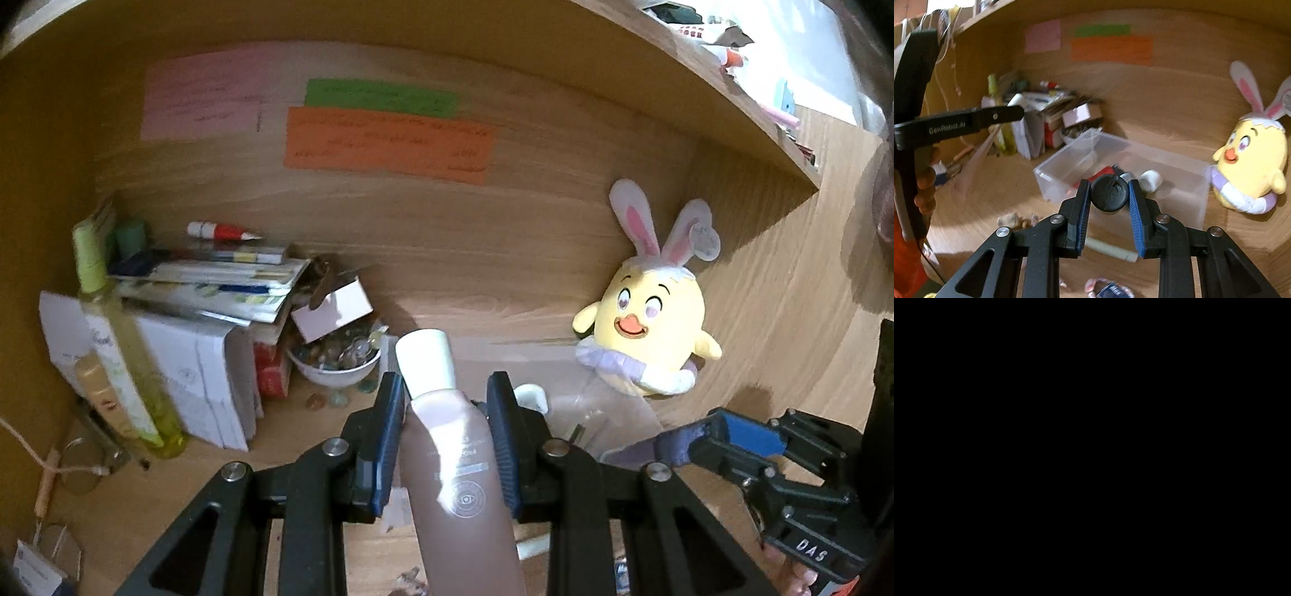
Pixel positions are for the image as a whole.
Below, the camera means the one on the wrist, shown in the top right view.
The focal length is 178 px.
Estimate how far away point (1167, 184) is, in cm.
34.3
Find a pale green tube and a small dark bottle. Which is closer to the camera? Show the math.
Pale green tube: at (1110, 248), depth: about 23.0 cm
Small dark bottle: at (1109, 191), depth: about 11.0 cm
Compare the depths: 11.0 < 23.0
Answer: small dark bottle
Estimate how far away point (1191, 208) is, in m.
0.284
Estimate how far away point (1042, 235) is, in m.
0.063
